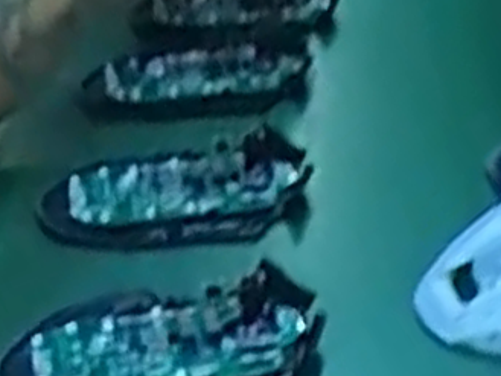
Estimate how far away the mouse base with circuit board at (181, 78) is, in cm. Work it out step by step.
Edge pixels: (79, 91), (308, 75)
Actual span: about 11.9 cm
Span in the image = sqrt((308 - 79)^2 + (91 - 75)^2) = 230 px
Focal length: about 1140 px
Depth = focal length * actual span / span in the image = 1140 * 11.9 / 230 = 59.0 cm
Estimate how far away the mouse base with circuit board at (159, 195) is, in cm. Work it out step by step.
Edge pixels: (42, 230), (313, 168)
Actual span: about 12.2 cm
Span in the image = sqrt((313 - 42)^2 + (230 - 168)^2) = 278 px
Depth = focal length * actual span / span in the image = 1140 * 12.2 / 278 = 50.0 cm
